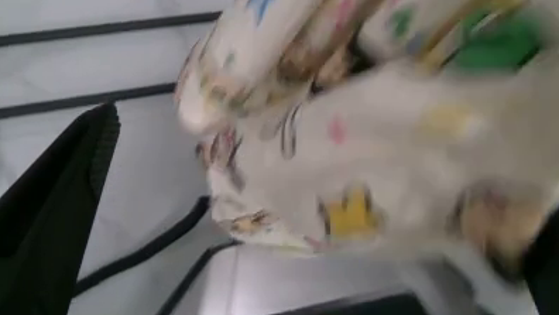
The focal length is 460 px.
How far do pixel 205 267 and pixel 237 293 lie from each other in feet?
0.162

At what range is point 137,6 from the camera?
2.920 feet

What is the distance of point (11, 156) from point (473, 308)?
2.409 ft

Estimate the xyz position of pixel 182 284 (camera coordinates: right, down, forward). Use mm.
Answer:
(-115, 150, 546)

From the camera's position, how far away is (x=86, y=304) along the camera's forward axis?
70.9cm

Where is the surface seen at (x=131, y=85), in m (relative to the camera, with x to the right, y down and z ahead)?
(-0.277, -0.135, 0.841)

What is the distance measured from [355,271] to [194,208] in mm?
313

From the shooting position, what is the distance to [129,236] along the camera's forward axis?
2.508ft

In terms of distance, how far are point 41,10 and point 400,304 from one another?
79.7 centimetres

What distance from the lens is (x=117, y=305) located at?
0.718 meters

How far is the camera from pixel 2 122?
0.755m

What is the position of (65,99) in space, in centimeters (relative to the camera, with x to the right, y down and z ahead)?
(-38.2, -10.3, 79.4)

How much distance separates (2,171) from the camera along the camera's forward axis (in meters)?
0.734

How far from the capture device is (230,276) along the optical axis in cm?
53.9

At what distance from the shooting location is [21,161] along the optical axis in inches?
29.43

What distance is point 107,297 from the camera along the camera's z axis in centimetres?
71.7
